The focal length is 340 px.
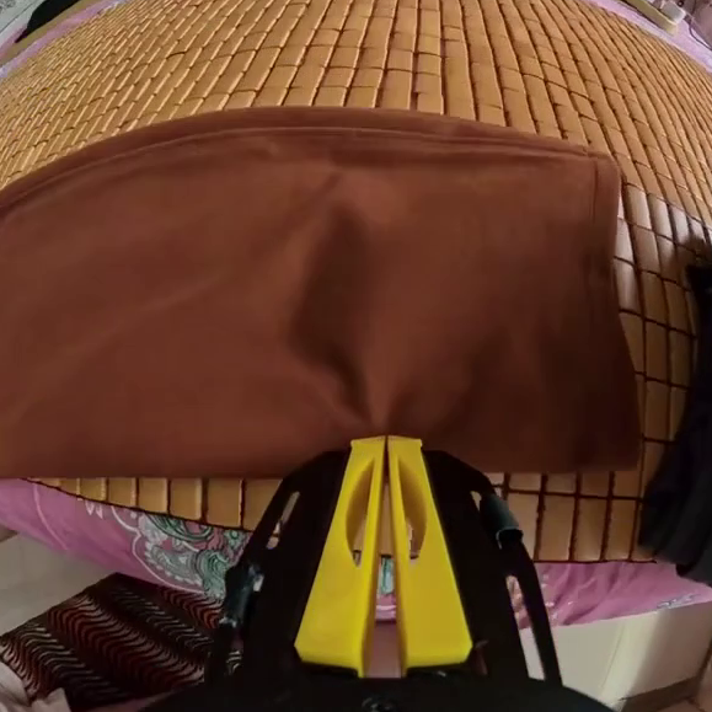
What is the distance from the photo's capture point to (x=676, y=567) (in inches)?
5.22

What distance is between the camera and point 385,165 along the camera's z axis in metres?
0.193

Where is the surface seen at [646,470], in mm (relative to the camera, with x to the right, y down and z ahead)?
(175, 58, 153)

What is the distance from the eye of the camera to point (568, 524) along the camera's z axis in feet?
0.490

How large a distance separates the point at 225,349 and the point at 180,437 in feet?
0.165

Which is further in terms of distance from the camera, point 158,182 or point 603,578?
point 158,182

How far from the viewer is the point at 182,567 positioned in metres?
0.166

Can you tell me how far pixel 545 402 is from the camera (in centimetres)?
16.0

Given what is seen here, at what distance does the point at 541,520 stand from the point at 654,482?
0.082 meters

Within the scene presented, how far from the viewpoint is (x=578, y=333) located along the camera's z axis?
169mm

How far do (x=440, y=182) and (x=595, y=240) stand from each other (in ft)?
0.333

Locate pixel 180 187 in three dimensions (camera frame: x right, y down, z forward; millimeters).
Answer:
(-111, -113, 199)

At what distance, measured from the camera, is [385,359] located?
0.164 meters

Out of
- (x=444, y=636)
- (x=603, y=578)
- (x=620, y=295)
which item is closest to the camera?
(x=444, y=636)

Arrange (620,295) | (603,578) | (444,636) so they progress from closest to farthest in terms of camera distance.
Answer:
(444,636)
(603,578)
(620,295)

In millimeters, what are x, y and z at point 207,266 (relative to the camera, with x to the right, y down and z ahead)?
(-82, -53, 185)

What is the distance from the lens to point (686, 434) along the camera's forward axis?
0.479 ft

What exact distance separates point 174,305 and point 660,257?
315 mm

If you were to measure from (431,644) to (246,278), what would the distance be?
0.180m

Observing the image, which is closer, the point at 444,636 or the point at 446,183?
the point at 444,636

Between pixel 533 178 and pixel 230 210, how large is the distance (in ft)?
0.592

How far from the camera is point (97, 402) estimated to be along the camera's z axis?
16.7 centimetres
